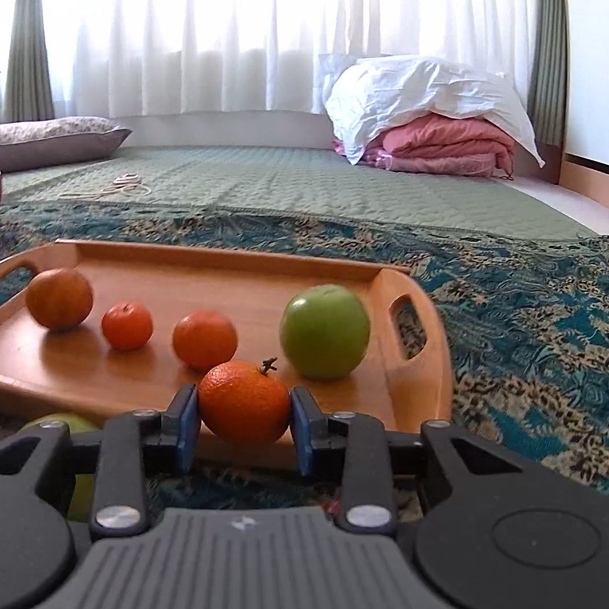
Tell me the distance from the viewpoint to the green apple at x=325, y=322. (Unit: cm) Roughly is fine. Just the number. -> 25
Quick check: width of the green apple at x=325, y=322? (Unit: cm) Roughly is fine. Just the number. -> 6
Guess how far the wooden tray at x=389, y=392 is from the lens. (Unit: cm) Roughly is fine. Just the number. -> 26
